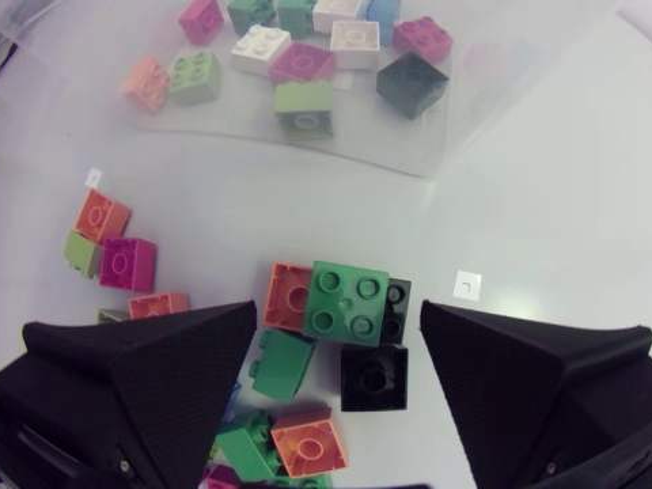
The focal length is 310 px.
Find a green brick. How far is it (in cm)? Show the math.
Location: (348, 302)
Opposite edges: (339, 343), (351, 266)
Size in the image = √((351 − 339)² + (343 − 266)²) = 78 px
Actual size ≈ 3.2 cm
Depth = focal length × actual size ÷ size in the image = 310 × 3.2 ÷ 78 = 12.7 cm
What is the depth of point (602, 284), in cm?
15.7
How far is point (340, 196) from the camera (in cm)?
17.6
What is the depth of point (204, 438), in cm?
6.4
